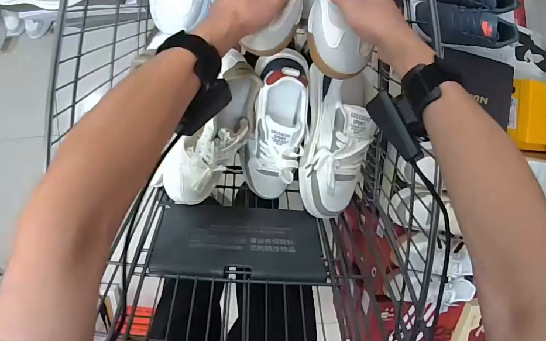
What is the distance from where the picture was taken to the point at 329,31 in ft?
1.407

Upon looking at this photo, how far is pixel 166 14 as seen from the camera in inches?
20.85

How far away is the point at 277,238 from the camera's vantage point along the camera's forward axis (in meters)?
0.560

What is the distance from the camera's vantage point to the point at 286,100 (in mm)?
557

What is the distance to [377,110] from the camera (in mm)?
336

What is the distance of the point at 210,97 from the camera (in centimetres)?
35.4

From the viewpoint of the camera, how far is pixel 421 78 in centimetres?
28.2

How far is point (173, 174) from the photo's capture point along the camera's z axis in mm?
578

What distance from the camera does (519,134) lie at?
0.753 metres
